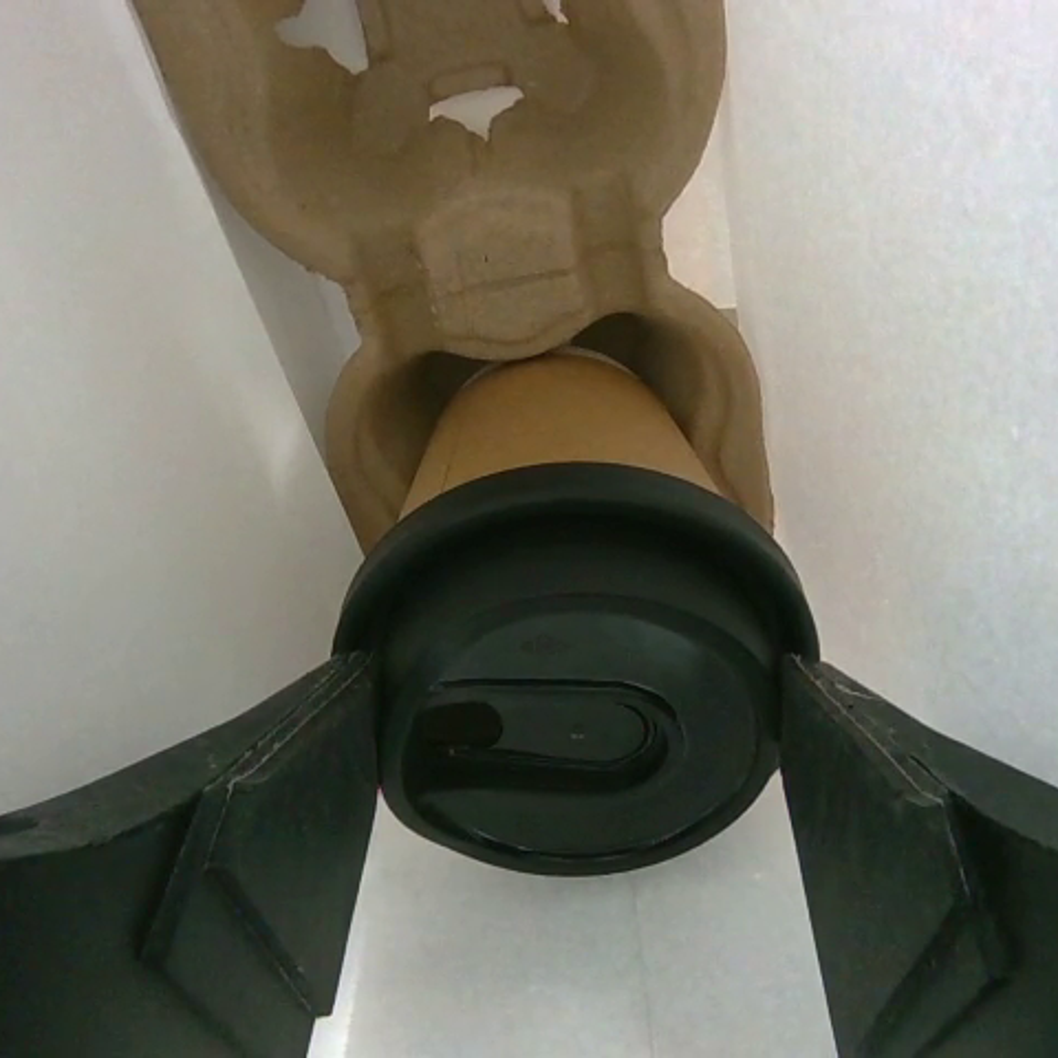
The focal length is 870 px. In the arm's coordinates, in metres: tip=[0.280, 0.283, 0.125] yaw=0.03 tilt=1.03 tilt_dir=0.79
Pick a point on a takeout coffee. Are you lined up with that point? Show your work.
Takeout coffee: pixel (545, 430)
Going straight down, the gripper lands at: (567, 635)
Gap right in the image ≈ 0.020 m (measured in the arm's xy plane; from this camera angle, the point appears left of the landing spot)
Gap up in the image ≈ 0.031 m
Image right, in the arm's axes = (cos(yaw), sin(yaw)) = (cos(0.03), sin(0.03)) = (1.000, 0.030)
Image up, in the arm's axes = (-sin(yaw), cos(yaw)) = (-0.030, 1.000)
Move = gap right · image right + gap up · image up = 0.020 · (1.000, 0.030) + 0.031 · (-0.030, 1.000) = (0.019, 0.032) m
Target = tip + move = (0.280, 0.283) + (0.019, 0.032) = (0.299, 0.315) m
Distance to move = √(0.019² + 0.032²) = 0.037 m
Lined up (within 0.02 m)? 0.037 ≥ 0.02, so no
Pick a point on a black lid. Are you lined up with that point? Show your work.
Black lid: pixel (571, 739)
Going straight down, the gripper lands at: (567, 635)
Gap right in the image ≈ -0.003 m
Gap up in the image ≈ -0.016 m
Image right, in the arm's axes = (cos(yaw), sin(yaw)) = (cos(0.03), sin(0.03)) = (1.000, 0.030)
Image up, in the arm's axes = (-sin(yaw), cos(yaw)) = (-0.030, 1.000)
Move = gap right · image right + gap up · image up = -0.003 · (1.000, 0.030) + (-0.016) · (-0.030, 1.000) = (-0.003, -0.016) m
Target = tip + move = (0.280, 0.283) + (-0.003, -0.016) = (0.277, 0.267) m
Distance to move = √((-0.003)² + (-0.016)²) = 0.016 m
Lined up (within 0.02 m)? 0.016 < 0.02, so yes
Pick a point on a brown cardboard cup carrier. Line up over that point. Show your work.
Brown cardboard cup carrier: pixel (479, 243)
Going straight down, the gripper lands at: (567, 635)
Gap right in the image ≈ 0.037 m (measured in the arm's xy plane; from this camera angle, the point appears left of the landing spot)
Gap up in the image ≈ 0.070 m
Image right, in the arm's axes = (cos(yaw), sin(yaw)) = (cos(0.03), sin(0.03)) = (1.000, 0.030)
Image up, in the arm's axes = (-sin(yaw), cos(yaw)) = (-0.030, 1.000)
Move = gap right · image right + gap up · image up = 0.037 · (1.000, 0.030) + 0.070 · (-0.030, 1.000) = (0.035, 0.071) m
Target = tip + move = (0.280, 0.283) + (0.035, 0.071) = (0.315, 0.354) m
Distance to move = √(0.035² + 0.071²) = 0.079 m
Lined up already (within 0.02 m)? 0.079 ≥ 0.02, so no
